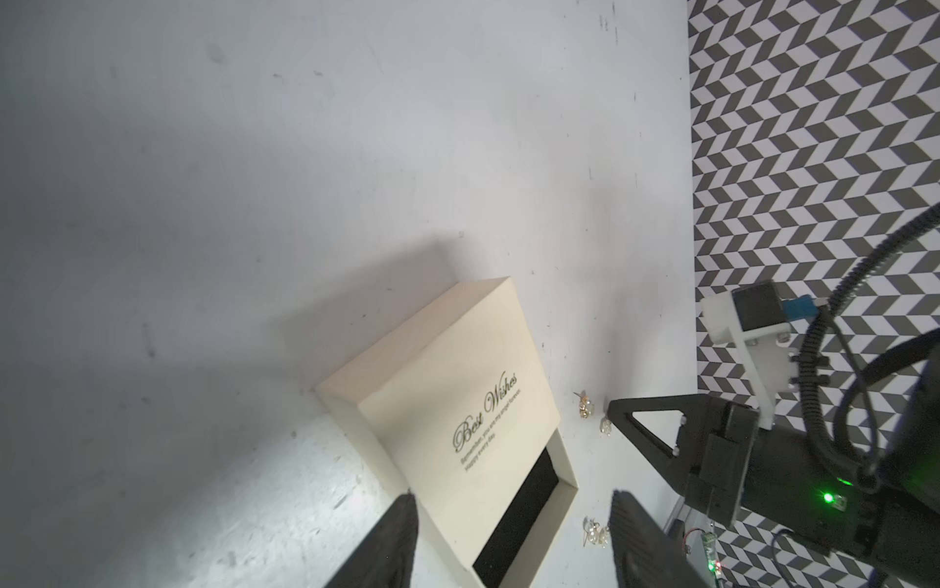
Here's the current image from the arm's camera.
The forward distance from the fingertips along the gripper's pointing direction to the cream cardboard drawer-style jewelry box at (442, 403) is 0.030 m.
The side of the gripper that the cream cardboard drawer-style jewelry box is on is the left.
